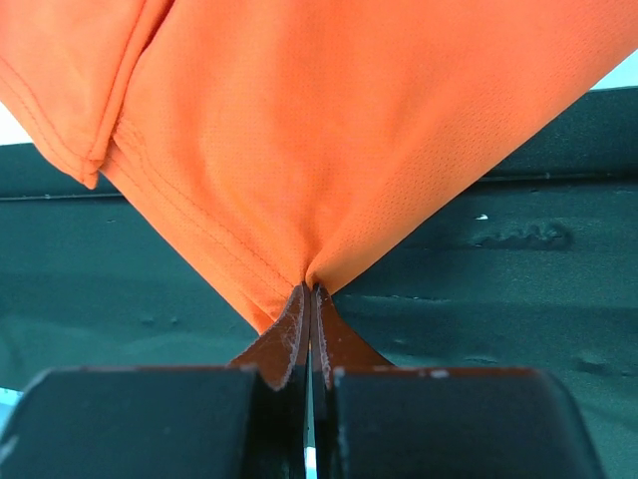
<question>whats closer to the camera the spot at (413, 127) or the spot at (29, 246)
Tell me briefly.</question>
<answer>The spot at (413, 127), I think.</answer>
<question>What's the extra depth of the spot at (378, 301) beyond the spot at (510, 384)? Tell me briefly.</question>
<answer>0.113 m.</answer>
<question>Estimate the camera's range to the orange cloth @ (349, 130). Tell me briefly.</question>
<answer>Estimated at 0.126 m.</answer>
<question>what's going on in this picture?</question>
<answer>a gripper is pinching a piece of bright orange fabric over a dark green surface.</answer>
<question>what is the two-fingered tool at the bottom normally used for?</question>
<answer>grabbing and holding things</answer>
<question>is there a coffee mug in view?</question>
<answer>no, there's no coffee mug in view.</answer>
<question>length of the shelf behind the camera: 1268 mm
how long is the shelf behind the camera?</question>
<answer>the shelf behind the camera is 1268 mm long.</answer>
